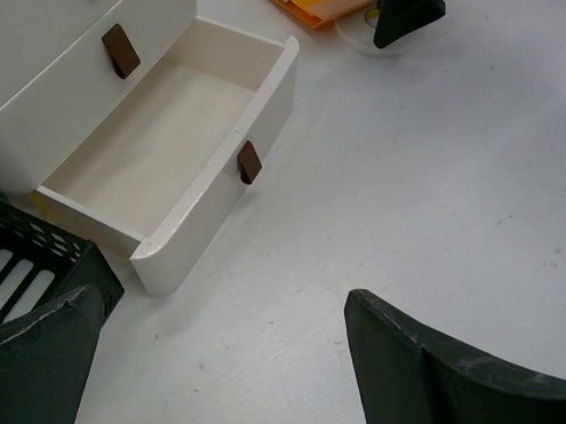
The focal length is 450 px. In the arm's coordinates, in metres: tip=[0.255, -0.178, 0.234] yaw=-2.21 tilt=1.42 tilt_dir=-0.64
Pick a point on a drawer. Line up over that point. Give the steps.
Drawer: pixel (15, 146)
Going straight down, the gripper lands at: (232, 418)
Error right in the image ≈ -0.152 m
Error up in the image ≈ 0.157 m
Image right, in the arm's axes = (cos(yaw), sin(yaw)) = (cos(-2.21), sin(-2.21)) = (-0.597, -0.803)
Image up, in the arm's axes = (-sin(yaw), cos(yaw)) = (0.803, -0.597)
Move = error right · image right + error up · image up = -0.152 · (-0.597, -0.803) + 0.157 · (0.803, -0.597) = (0.217, 0.028) m
Goal = tip + move = (0.255, -0.178) + (0.217, 0.028) = (0.472, -0.150) m
Length of the move = √(0.217² + 0.028²) = 0.219 m
Lined up to begin with (within 0.02 m)? 0.219 ≥ 0.02, so no
